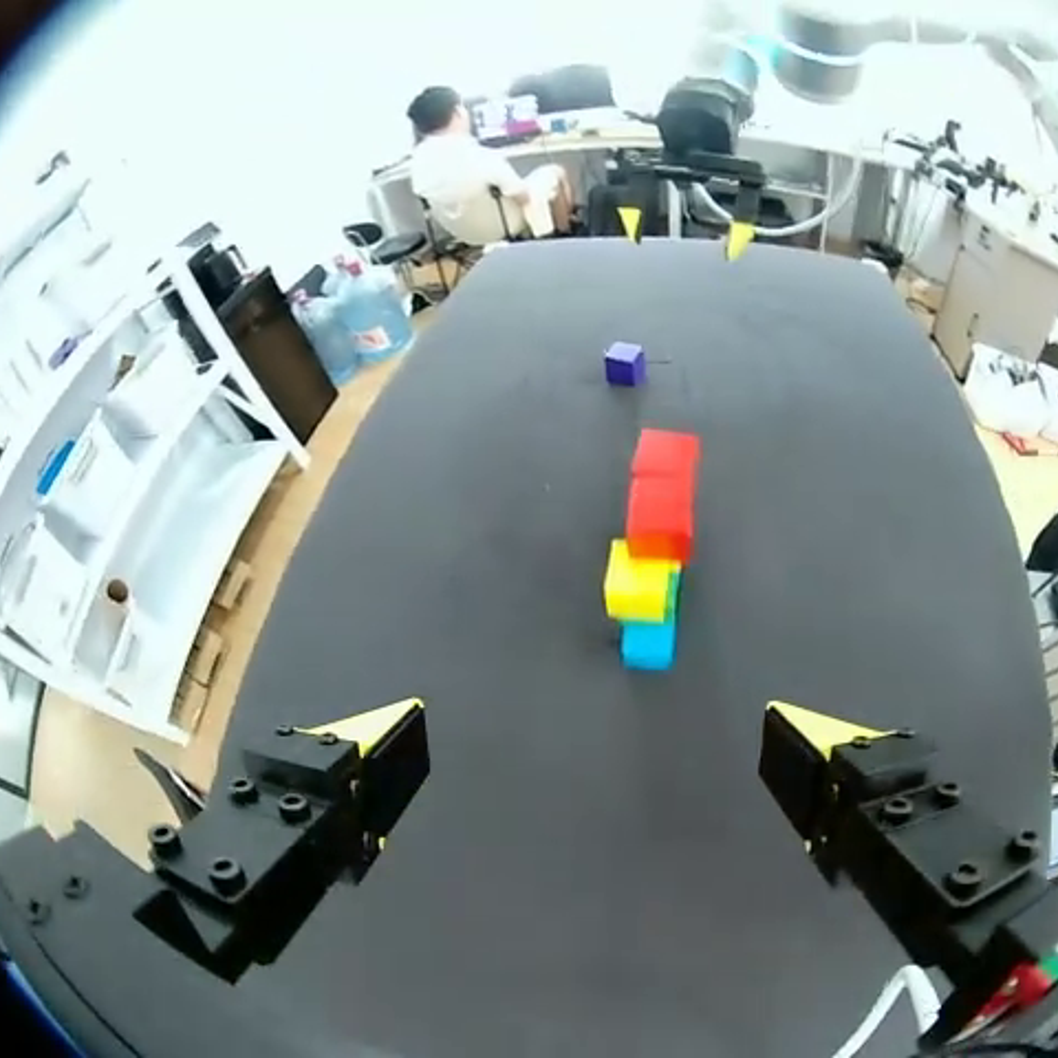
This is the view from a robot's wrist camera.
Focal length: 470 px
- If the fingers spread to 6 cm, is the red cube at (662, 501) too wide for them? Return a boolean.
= False
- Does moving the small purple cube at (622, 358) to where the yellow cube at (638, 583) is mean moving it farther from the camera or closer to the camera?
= closer
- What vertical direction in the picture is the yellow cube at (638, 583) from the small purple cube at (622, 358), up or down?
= down
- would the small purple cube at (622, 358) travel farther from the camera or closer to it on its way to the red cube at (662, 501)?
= closer
